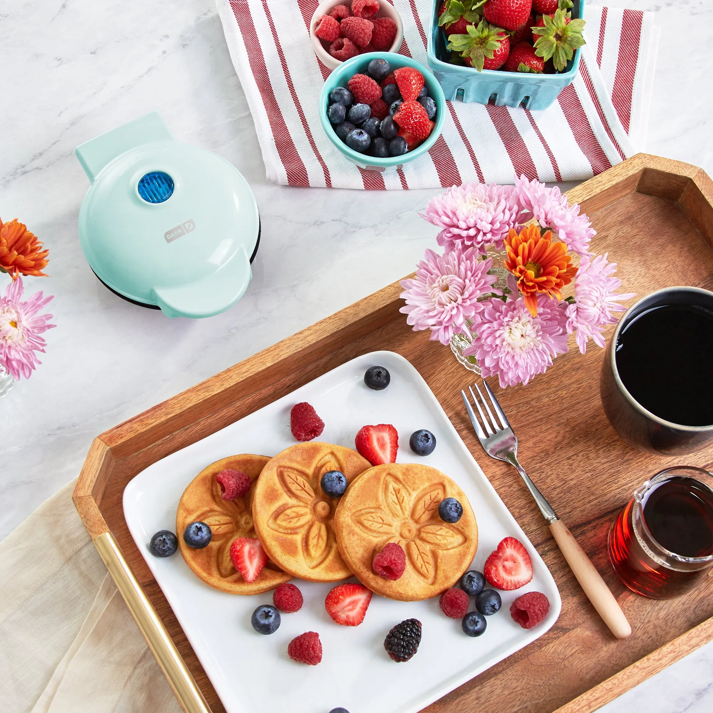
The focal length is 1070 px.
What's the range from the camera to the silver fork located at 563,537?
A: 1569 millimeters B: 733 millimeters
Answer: B
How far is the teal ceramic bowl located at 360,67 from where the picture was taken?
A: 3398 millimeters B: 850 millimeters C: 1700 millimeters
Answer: B
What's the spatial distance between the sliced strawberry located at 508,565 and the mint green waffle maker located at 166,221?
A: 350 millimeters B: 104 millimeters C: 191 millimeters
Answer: A
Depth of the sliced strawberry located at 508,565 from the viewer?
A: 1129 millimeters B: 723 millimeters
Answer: B
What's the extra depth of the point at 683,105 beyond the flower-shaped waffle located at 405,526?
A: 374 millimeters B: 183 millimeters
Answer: B
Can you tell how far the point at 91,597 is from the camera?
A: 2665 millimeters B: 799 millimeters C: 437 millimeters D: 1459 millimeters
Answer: B
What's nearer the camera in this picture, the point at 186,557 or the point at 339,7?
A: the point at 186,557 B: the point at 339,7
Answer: A
